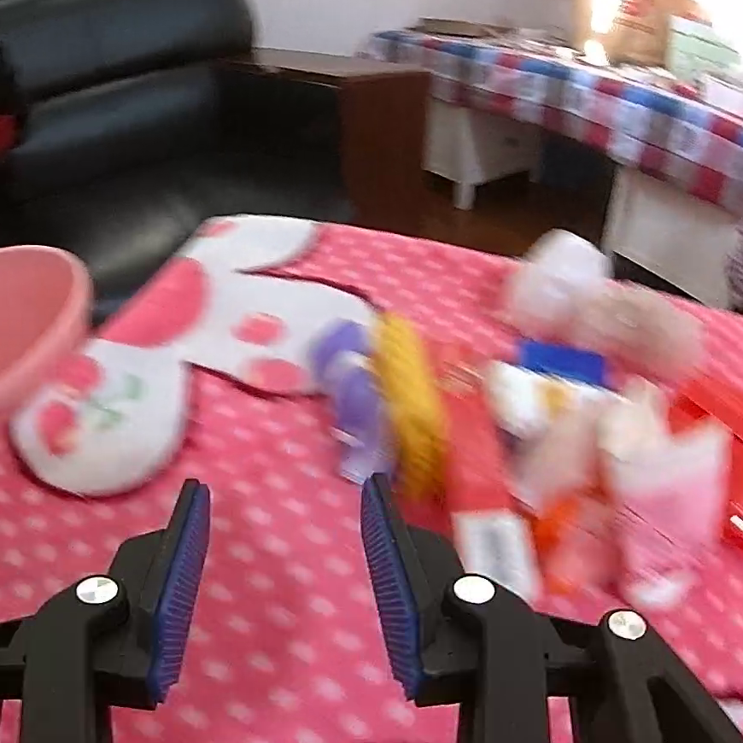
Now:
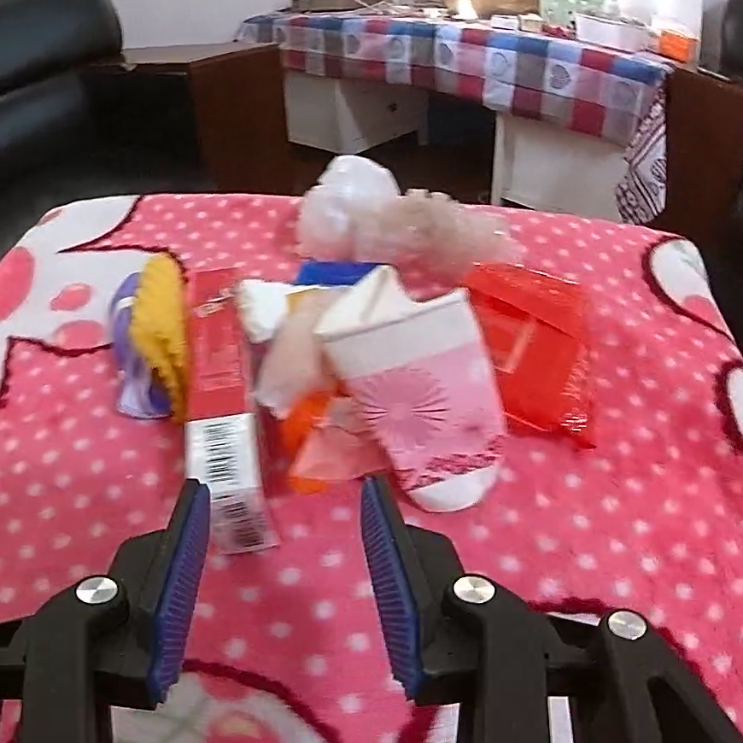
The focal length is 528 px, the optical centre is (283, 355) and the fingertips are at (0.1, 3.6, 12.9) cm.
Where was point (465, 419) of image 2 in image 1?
[686, 532]
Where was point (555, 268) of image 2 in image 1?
[728, 373]
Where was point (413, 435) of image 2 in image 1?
[647, 544]
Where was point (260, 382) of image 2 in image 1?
[519, 478]
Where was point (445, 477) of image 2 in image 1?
[653, 578]
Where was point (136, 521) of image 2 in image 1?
[364, 602]
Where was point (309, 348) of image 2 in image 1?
[581, 456]
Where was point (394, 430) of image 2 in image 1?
[637, 539]
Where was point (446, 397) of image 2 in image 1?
[683, 515]
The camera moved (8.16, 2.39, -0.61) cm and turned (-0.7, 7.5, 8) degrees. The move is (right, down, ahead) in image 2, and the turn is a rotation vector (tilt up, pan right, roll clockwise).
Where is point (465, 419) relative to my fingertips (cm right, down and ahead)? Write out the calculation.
Match in image 1: (686, 532)
Lens distortion: too large to triangulate
Depth by eye ≈ 17.9 cm
Right of the camera ≈ 6.5 cm
Down from the camera ≈ 2.3 cm
Offset = (right, down, depth) - fingertips = (6.5, 2.3, 17.9) - (0.1, 3.6, 12.9) = (6.4, -1.3, 5.0) cm
Would the fingertips close on that exact spot? no
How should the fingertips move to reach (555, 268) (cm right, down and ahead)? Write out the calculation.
Match in image 1: (728, 373)
Lens distortion: too large to triangulate
Depth by eye ≈ 29.1 cm
Right of the camera ≈ 16.7 cm
Down from the camera ≈ -5.4 cm
Offset = (right, down, depth) - fingertips = (16.7, -5.4, 29.1) - (0.1, 3.6, 12.9) = (16.6, -9.0, 16.2) cm
Would the fingertips close on that exact spot? no
